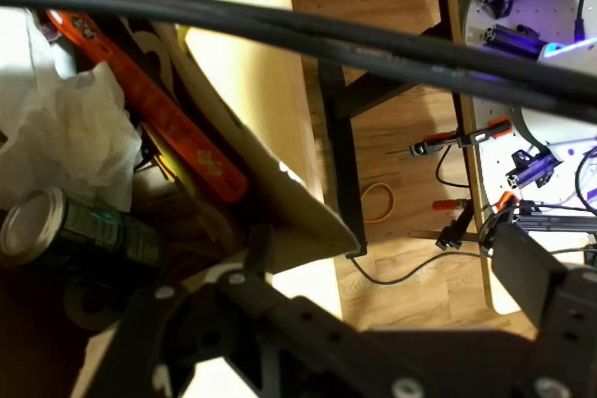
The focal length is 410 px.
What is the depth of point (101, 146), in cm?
29.2
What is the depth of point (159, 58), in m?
0.320
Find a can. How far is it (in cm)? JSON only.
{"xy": [70, 240], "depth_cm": 26.4}
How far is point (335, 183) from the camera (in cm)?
141.5
